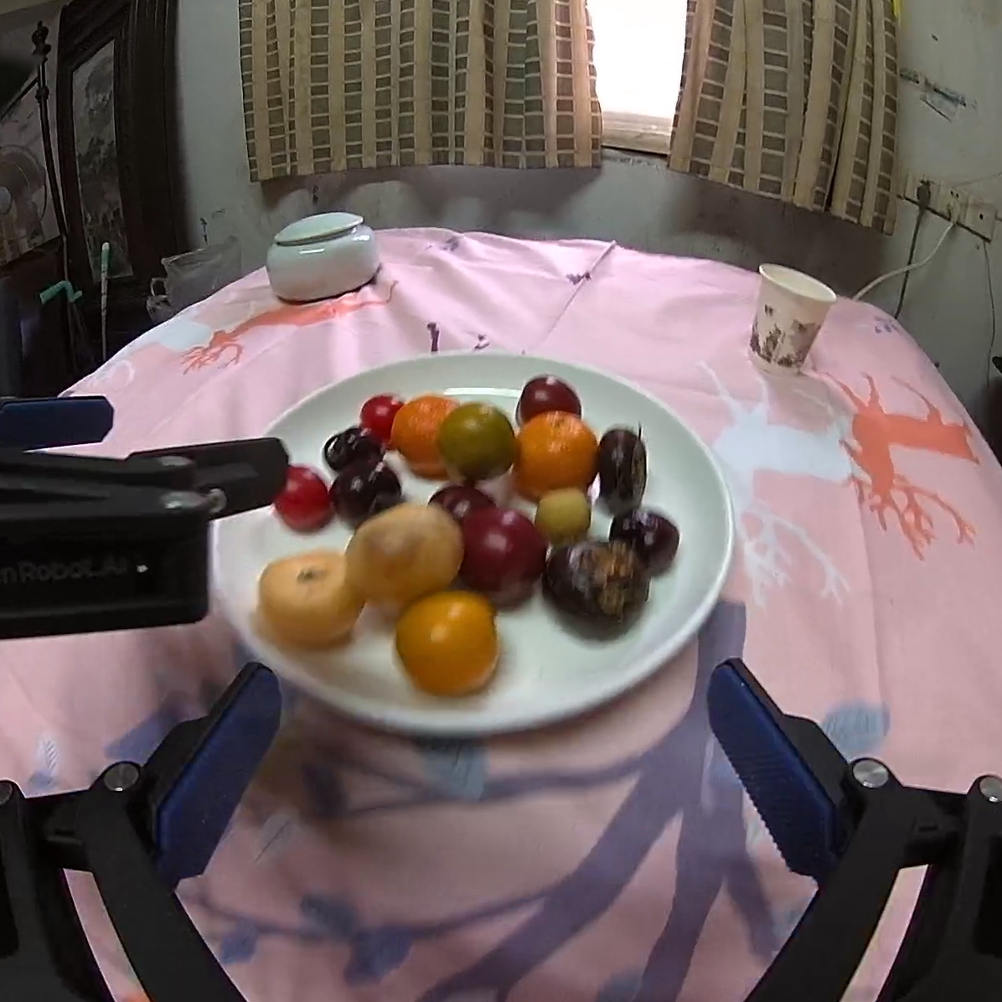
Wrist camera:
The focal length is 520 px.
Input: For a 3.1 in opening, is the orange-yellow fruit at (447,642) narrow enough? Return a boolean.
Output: True
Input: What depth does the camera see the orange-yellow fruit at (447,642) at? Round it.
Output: 0.18 m.
